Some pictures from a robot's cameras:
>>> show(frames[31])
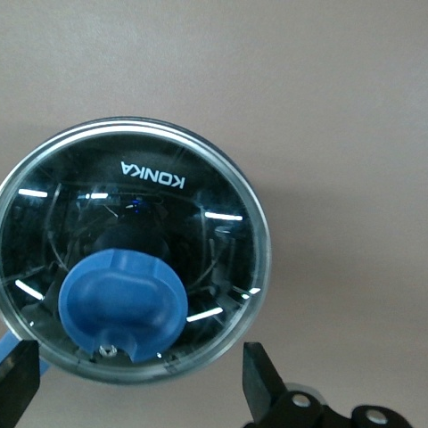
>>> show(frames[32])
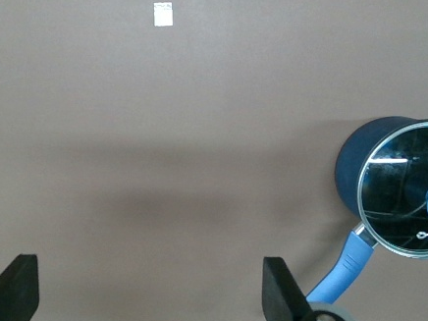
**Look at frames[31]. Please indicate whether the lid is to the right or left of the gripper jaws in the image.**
left

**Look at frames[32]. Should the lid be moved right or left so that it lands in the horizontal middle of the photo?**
left

